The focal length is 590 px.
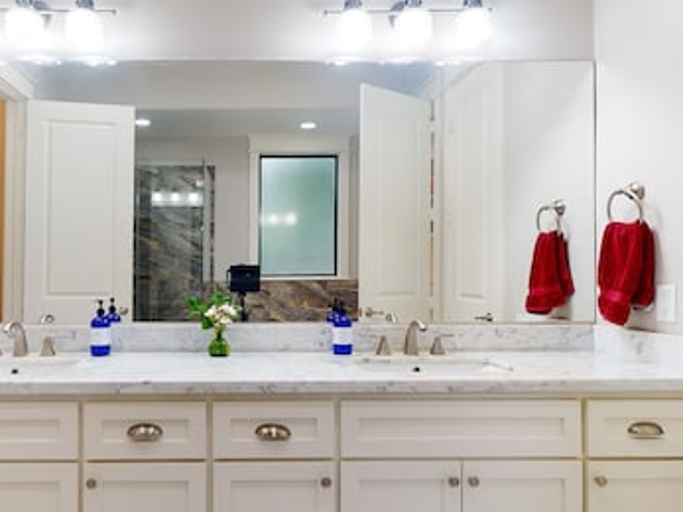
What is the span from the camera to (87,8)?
83.5 inches

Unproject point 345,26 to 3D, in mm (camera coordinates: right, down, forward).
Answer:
(3, -875, 2310)

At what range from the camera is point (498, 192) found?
2.45 m

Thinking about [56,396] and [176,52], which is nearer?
[56,396]

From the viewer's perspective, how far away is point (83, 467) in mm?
1520

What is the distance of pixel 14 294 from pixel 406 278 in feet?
4.94

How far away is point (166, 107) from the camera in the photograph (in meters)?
2.21

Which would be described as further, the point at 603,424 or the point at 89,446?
the point at 603,424

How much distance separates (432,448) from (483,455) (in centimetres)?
14

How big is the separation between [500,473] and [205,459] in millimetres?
826

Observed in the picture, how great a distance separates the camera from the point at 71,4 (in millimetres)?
2168

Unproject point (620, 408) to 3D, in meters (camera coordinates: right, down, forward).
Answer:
(0.77, 0.43, 1.82)

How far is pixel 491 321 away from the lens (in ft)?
7.93

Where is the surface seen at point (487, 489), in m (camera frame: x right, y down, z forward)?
(0.39, 0.65, 1.72)

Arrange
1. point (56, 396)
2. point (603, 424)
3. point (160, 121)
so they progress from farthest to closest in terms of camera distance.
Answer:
point (160, 121) → point (603, 424) → point (56, 396)

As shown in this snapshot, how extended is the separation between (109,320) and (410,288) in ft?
3.78

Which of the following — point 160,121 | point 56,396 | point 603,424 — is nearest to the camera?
point 56,396

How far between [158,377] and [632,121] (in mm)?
1849

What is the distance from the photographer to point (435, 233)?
2.39 m

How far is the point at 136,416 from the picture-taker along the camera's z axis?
5.11ft

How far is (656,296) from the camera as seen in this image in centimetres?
214

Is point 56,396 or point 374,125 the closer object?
point 56,396

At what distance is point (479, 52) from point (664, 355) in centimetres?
128
